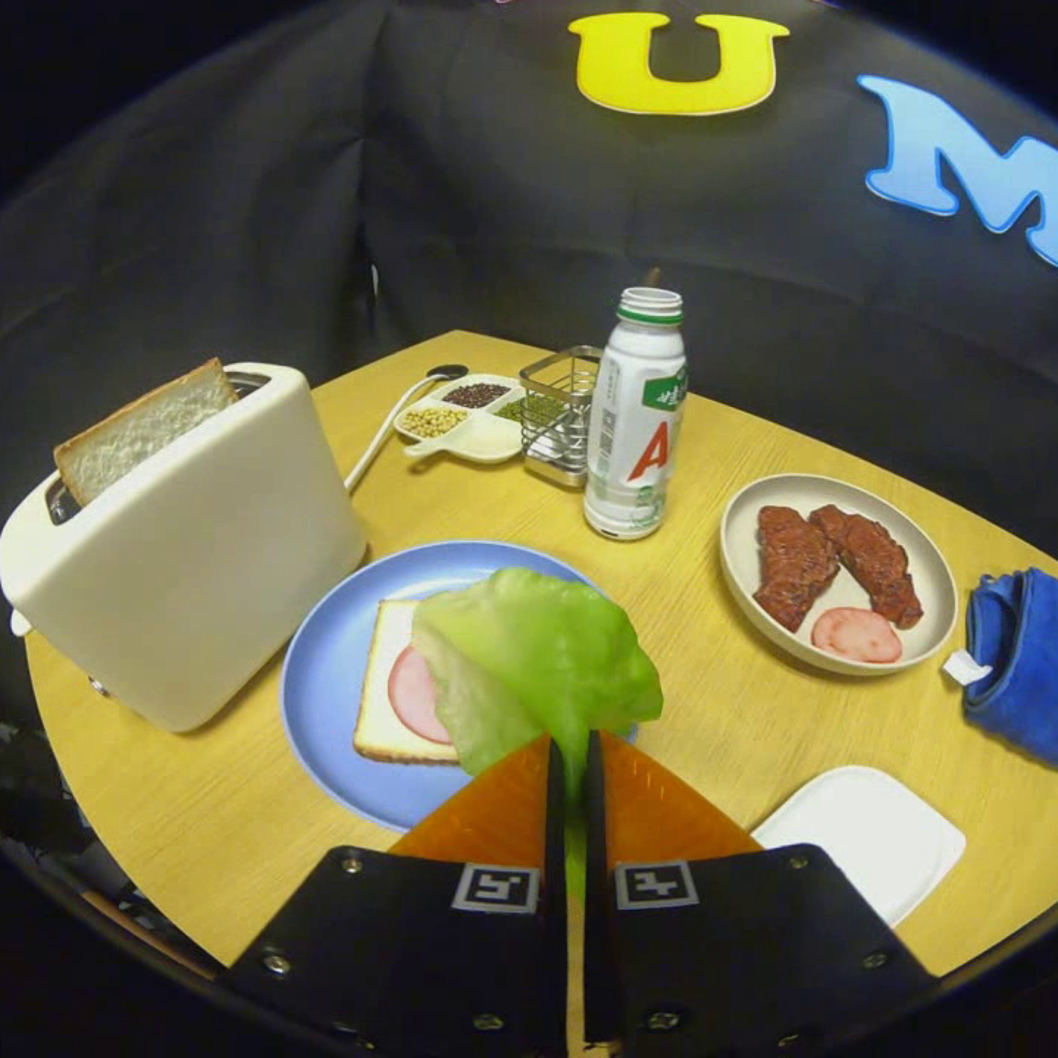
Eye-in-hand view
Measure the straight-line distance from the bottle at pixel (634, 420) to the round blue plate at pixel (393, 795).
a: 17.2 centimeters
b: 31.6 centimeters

b: 31.6 centimeters

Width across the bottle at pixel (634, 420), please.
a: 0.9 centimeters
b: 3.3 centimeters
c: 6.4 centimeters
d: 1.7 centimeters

c: 6.4 centimeters

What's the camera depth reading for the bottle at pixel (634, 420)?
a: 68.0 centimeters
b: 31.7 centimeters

b: 31.7 centimeters

